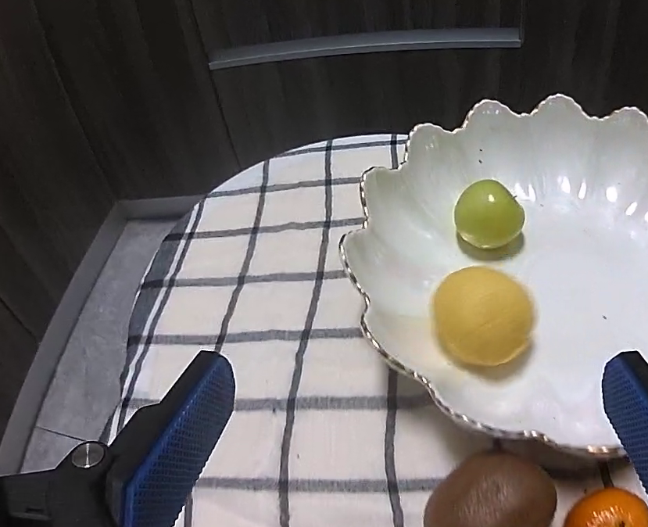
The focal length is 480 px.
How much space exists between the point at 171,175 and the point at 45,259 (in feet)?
1.191

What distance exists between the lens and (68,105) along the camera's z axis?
0.960m

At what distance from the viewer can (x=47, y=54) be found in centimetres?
85.9

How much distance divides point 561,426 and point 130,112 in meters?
1.017

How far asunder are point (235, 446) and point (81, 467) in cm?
21.7

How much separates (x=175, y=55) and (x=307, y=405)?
0.799m

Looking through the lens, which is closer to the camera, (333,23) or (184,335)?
(184,335)

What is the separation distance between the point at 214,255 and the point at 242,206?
6.0 cm

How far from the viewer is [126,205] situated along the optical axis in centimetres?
119.6

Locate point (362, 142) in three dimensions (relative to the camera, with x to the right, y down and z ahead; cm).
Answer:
(3.6, -11.9, 46.5)

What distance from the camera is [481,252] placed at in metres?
0.330

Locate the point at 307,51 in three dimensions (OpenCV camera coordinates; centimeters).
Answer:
(-4.1, -37.9, 81.0)

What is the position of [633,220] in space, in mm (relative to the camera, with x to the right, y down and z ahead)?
(236, -30, 313)

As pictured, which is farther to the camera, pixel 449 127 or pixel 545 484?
pixel 449 127

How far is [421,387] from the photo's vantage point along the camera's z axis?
281 millimetres

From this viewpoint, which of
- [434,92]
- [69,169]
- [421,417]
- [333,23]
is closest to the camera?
[421,417]

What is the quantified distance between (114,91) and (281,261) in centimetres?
79.4

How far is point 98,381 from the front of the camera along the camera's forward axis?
36.44 inches

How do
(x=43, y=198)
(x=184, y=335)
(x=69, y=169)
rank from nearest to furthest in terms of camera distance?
(x=184, y=335), (x=43, y=198), (x=69, y=169)

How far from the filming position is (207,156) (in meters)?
1.036

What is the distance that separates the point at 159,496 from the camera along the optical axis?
0.077m

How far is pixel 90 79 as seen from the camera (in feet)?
2.992

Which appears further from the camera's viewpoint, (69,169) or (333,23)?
(69,169)
